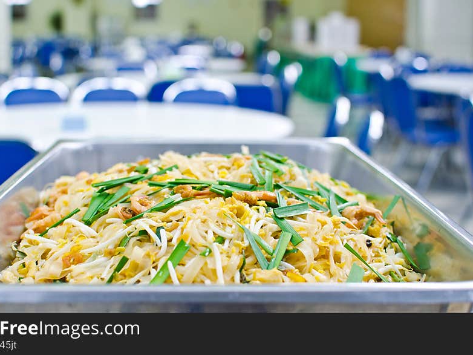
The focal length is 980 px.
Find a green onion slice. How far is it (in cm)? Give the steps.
Pixel: (254, 247)
Endpoints: (227, 215), (266, 269)
Size in the image = sqrt((266 - 227)^2 + (269 - 215)^2) = 67 px
Actual size ≈ 4.6 cm
Depth = focal length * actual size / size in the image = 980 * 4.6 / 67 = 67.3 cm
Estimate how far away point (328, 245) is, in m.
0.713
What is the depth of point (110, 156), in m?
1.018
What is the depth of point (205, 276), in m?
0.660
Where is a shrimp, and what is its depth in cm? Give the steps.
Pixel: (254, 196)
Endpoints: (232, 196), (276, 196)
Size in the image = 276 - 232 = 44 px
Actual size ≈ 3.4 cm
Depth = focal length * actual size / size in the image = 980 * 3.4 / 44 = 75.7 cm
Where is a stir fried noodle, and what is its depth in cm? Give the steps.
Pixel: (205, 225)
Endpoints: (27, 225), (399, 237)
Size in the image = sqrt((399 - 27)^2 + (237 - 225)^2) = 372 px
Actual size ≈ 28.4 cm
Depth = focal length * actual size / size in the image = 980 * 28.4 / 372 = 74.8 cm
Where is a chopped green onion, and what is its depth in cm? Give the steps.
Pixel: (158, 207)
Endpoints: (123, 222), (190, 197)
Size in the image = sqrt((190 - 123)^2 + (222 - 197)^2) = 72 px
Actual size ≈ 5.5 cm
Depth = focal length * actual size / size in the image = 980 * 5.5 / 72 = 74.9 cm
